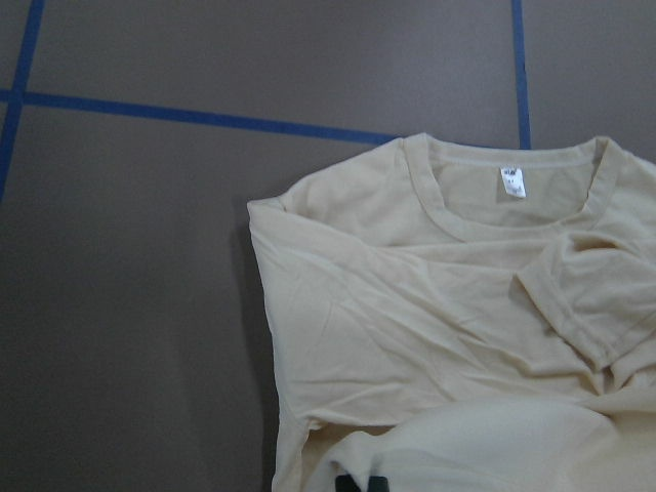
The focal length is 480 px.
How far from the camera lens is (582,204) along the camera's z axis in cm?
40.1

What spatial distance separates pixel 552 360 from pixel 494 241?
10.0cm

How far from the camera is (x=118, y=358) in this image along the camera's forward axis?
12.76 inches

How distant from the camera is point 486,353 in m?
0.355

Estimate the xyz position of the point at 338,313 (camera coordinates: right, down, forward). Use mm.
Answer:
(7, 46, 341)

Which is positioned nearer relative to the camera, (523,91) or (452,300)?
(452,300)

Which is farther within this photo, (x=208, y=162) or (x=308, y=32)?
(x=308, y=32)

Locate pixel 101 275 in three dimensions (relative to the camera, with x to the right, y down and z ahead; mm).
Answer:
(-159, 18, 334)

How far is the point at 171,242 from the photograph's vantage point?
0.346 m

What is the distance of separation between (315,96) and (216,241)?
0.467ft

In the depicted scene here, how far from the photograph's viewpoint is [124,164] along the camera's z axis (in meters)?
0.353

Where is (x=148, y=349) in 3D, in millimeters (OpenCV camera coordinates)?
(-124, 69, 328)

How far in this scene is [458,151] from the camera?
15.44 inches

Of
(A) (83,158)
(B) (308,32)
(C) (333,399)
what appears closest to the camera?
(C) (333,399)

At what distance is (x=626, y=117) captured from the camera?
1.395 ft

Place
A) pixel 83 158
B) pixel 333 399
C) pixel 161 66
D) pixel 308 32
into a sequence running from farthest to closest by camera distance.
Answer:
1. pixel 308 32
2. pixel 161 66
3. pixel 83 158
4. pixel 333 399

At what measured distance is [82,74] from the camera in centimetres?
36.3

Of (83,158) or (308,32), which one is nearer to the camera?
(83,158)

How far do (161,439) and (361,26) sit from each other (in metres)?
0.357

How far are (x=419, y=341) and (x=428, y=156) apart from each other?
0.150 meters

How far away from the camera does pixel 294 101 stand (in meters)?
0.383

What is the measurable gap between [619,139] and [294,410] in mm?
361

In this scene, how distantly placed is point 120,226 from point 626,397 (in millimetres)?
367
